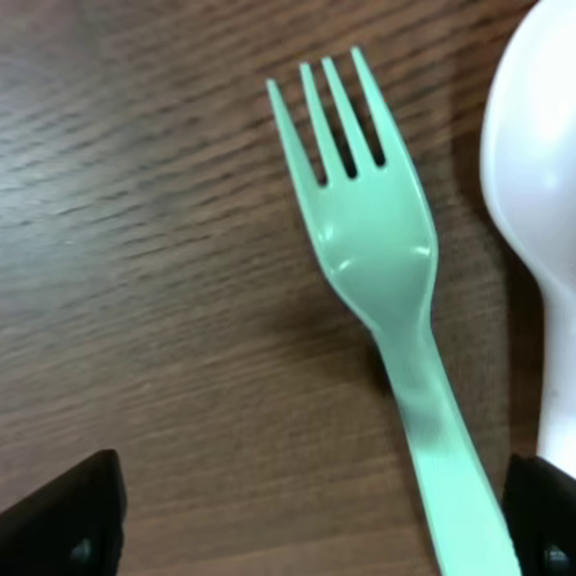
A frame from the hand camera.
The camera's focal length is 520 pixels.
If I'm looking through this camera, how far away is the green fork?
4 in
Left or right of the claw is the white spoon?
right
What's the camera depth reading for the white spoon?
4 in
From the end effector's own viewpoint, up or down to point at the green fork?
up
